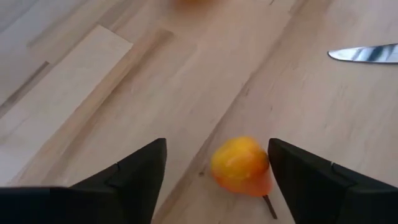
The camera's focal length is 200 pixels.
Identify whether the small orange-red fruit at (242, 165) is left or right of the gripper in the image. right
